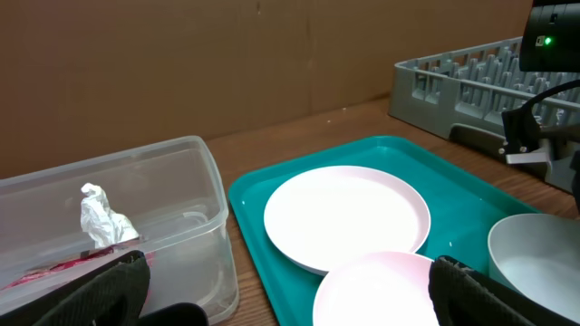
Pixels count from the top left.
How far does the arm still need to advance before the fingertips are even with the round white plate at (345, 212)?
0.227 m
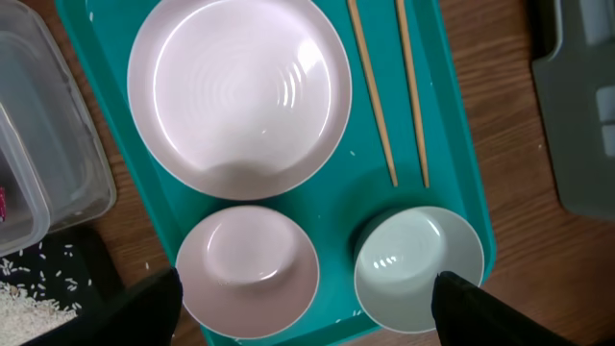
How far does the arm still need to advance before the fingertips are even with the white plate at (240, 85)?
0.211 m
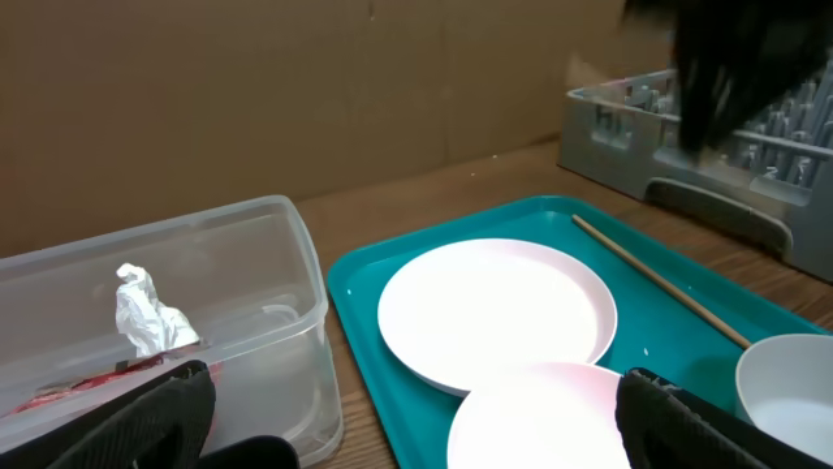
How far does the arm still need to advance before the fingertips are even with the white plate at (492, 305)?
0.228 m
